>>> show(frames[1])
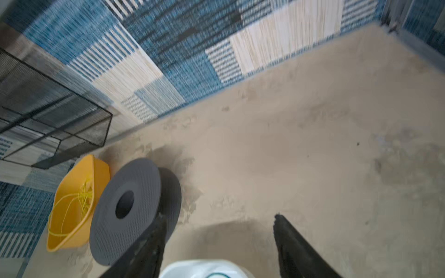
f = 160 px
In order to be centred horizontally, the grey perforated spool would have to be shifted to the right.
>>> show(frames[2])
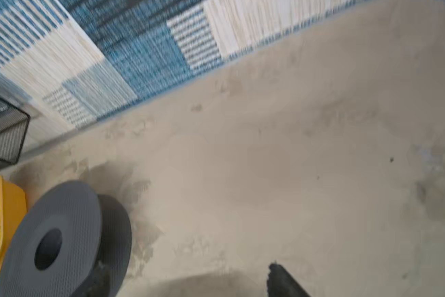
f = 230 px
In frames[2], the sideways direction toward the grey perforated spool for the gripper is left.
